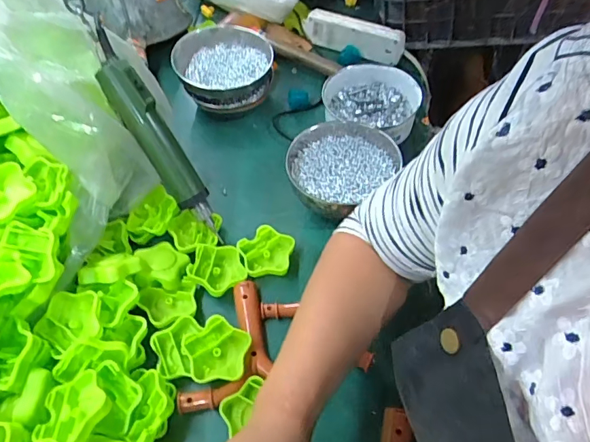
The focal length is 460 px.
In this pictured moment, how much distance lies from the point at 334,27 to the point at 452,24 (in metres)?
0.18

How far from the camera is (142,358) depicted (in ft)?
1.62

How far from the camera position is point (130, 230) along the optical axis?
572mm

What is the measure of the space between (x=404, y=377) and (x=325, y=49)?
0.58m

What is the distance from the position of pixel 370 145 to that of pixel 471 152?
364 mm

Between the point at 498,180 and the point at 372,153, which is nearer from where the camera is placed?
the point at 498,180

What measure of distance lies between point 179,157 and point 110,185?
8.4 centimetres

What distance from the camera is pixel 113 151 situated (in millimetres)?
518

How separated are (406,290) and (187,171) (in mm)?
296

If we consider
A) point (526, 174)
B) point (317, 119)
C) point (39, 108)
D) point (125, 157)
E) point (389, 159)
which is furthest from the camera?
point (317, 119)

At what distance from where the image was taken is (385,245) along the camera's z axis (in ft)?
1.30

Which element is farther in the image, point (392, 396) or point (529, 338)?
point (392, 396)

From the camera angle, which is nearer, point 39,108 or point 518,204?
point 518,204

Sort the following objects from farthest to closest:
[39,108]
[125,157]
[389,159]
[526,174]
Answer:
[389,159] > [125,157] > [39,108] > [526,174]

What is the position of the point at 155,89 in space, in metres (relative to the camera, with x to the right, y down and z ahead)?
(-0.178, -0.168, 0.587)

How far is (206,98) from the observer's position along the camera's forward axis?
66.0 cm

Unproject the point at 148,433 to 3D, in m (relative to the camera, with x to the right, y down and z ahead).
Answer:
(-0.135, 0.196, 0.423)

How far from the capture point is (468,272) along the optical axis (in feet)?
0.96

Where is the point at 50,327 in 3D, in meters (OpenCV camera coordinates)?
(-0.251, 0.110, 0.471)

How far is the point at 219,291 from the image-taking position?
0.53m

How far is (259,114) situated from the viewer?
28.16 inches

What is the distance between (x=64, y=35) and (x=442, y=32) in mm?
515

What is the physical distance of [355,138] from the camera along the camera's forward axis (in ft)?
2.04
